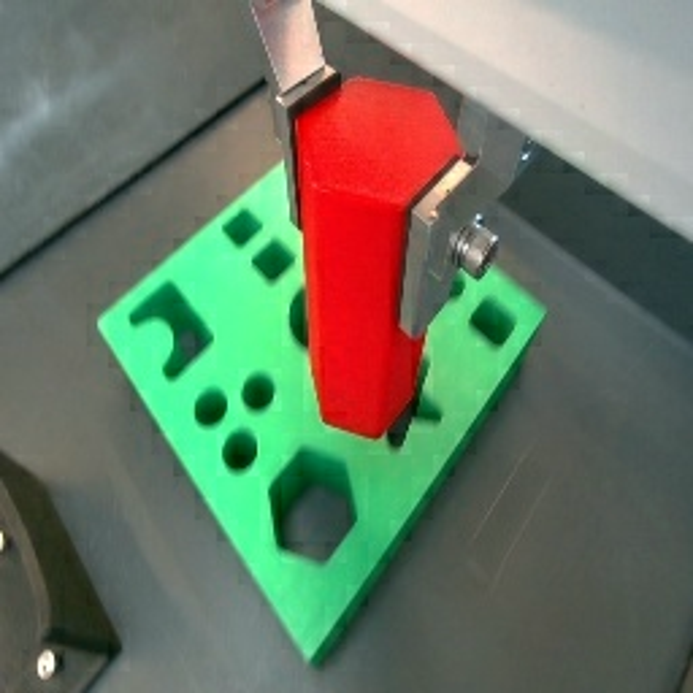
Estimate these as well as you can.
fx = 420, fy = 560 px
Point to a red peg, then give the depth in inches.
<358, 258>, 4.8 inches
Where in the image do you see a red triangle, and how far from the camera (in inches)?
red triangle not found
